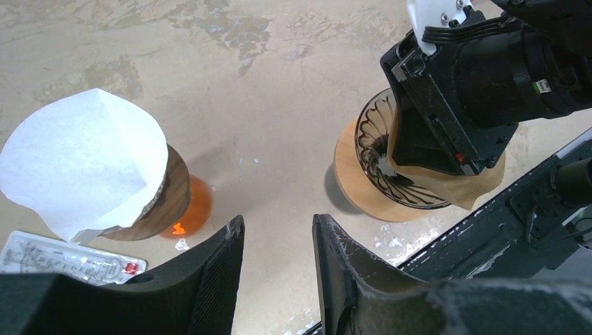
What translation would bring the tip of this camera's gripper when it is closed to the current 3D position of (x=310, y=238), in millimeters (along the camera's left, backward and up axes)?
(-21, -267, -69)

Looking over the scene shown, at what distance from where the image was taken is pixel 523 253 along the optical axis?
0.427m

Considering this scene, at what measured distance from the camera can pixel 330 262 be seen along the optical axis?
0.364ft

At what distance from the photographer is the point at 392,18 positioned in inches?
20.63

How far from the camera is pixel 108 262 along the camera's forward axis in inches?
14.95

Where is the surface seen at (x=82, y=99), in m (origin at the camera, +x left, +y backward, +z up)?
(0.158, -0.214, 0.051)

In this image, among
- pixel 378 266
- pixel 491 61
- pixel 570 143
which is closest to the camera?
pixel 378 266

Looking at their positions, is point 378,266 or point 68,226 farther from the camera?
point 68,226

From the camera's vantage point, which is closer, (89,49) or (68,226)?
(68,226)

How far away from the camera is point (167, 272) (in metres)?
0.081

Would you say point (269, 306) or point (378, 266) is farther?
point (269, 306)

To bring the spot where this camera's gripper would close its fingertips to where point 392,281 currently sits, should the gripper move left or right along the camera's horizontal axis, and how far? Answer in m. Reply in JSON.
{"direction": "right", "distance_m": 0.030}

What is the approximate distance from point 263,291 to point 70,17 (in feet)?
1.688

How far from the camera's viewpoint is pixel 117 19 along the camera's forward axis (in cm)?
47.6

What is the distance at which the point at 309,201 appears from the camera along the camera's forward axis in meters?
0.428

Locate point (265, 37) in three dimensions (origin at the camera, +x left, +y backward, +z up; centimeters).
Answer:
(5.7, -49.1, 21.8)

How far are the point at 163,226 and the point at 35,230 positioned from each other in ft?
0.811

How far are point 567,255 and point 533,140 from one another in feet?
0.592

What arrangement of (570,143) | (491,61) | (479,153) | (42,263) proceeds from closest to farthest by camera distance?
(491,61) → (479,153) → (42,263) → (570,143)

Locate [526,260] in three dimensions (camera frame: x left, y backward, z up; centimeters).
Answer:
(-32.2, -42.4, -12.9)

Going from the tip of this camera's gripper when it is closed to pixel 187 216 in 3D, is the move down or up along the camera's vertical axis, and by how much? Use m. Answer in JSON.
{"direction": "down", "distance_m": 0.032}

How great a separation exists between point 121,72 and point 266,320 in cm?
41.7

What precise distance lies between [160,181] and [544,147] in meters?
0.571

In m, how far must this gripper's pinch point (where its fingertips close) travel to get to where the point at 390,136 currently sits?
0.107

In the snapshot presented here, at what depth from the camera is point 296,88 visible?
472 millimetres

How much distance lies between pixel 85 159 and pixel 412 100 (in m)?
0.245

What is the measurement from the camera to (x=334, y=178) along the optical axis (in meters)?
0.439
